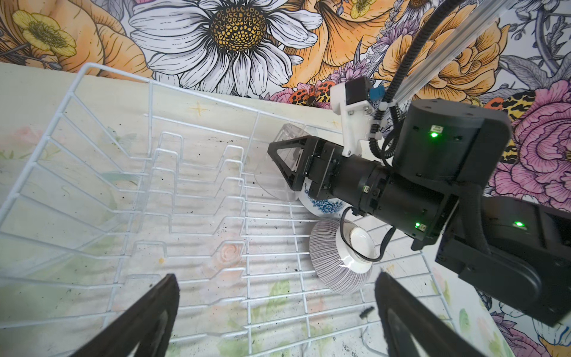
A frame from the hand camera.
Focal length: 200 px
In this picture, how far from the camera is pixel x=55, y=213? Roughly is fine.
Around 236 mm
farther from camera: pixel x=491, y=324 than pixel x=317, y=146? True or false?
True
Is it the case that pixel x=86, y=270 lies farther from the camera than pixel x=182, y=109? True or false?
False
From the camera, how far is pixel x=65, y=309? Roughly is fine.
Around 204 mm
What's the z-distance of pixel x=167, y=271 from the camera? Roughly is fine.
Around 253 mm
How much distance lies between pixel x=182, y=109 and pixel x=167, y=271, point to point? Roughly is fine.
Around 270 mm
